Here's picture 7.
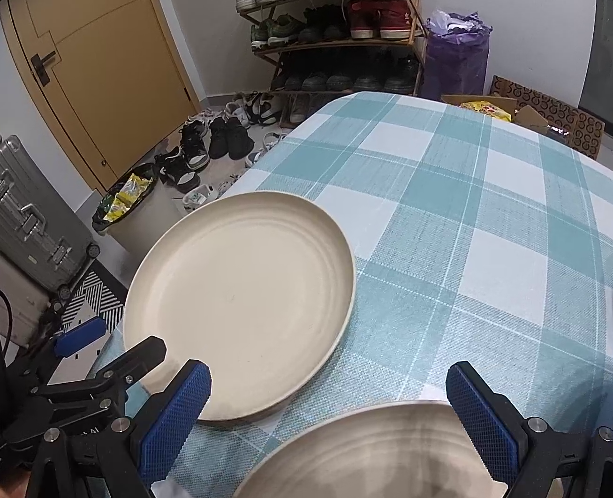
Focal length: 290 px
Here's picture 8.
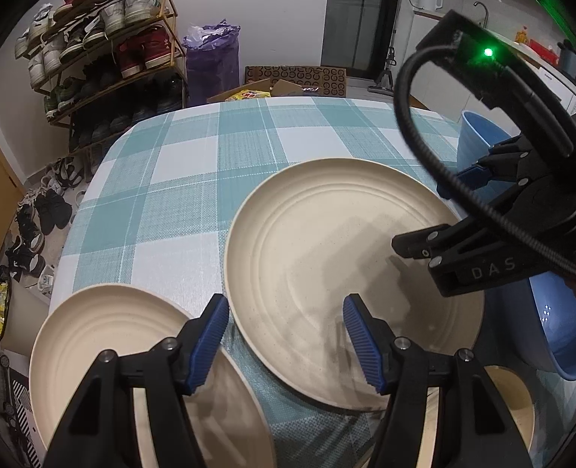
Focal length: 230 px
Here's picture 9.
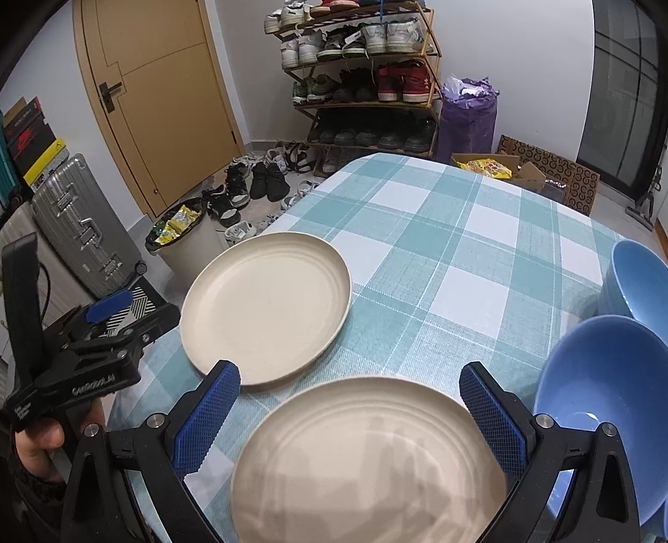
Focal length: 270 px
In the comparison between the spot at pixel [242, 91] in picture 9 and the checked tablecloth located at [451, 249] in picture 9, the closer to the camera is the checked tablecloth located at [451, 249] in picture 9.
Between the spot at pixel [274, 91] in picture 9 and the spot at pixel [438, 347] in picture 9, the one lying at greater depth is the spot at pixel [274, 91] in picture 9.
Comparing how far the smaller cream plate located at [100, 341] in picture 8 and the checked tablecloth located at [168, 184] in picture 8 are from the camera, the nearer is the smaller cream plate.
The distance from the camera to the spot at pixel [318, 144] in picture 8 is 26.0 centimeters.
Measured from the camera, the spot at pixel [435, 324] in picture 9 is 24.7 centimeters away.
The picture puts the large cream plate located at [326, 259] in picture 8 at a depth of 16.9 centimeters.
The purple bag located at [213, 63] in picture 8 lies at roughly 57.6 centimeters from the camera.
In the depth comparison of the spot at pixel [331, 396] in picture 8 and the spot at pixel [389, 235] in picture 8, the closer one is the spot at pixel [331, 396] in picture 8.
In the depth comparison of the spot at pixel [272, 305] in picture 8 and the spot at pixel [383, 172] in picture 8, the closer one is the spot at pixel [272, 305] in picture 8.
